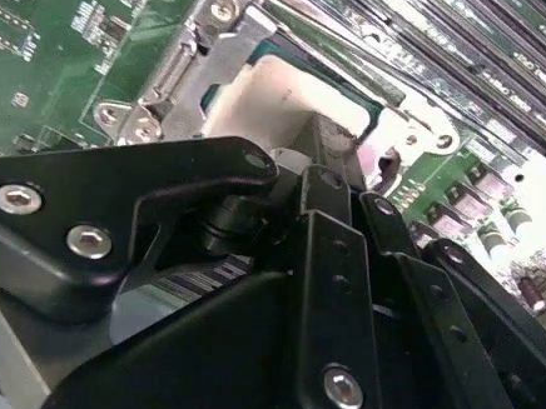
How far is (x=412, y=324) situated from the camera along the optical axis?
0.298 ft

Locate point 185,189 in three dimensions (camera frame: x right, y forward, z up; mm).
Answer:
(-17, 97, 3)

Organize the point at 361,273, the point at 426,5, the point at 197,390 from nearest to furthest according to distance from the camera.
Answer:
1. the point at 197,390
2. the point at 361,273
3. the point at 426,5

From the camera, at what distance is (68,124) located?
0.537 feet

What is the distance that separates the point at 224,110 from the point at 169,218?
0.061 metres

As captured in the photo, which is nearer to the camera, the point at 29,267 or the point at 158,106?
the point at 29,267

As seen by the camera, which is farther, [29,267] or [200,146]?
[200,146]

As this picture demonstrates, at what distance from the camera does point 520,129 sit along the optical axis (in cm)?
15.7

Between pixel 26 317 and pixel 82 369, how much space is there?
0.015 metres

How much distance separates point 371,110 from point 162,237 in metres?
0.079

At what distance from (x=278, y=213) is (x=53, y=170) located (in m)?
0.052

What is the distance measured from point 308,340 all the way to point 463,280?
5.7 cm

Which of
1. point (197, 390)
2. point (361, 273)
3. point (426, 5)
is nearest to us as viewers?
point (197, 390)

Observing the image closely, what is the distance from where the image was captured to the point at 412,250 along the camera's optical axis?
0.382 ft

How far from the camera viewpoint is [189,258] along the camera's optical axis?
4.34 inches

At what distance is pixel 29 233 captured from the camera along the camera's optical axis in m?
0.071

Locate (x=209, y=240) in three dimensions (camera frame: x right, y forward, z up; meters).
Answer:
(-0.014, 0.113, -0.008)

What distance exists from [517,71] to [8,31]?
0.507ft

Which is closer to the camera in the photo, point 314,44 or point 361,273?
point 361,273

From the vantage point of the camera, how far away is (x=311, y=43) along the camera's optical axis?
14.2 cm

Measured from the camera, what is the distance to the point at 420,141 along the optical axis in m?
0.159

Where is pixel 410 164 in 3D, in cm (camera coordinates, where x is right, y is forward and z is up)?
(4.6, 16.3, 1.3)

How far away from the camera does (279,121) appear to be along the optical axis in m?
0.153
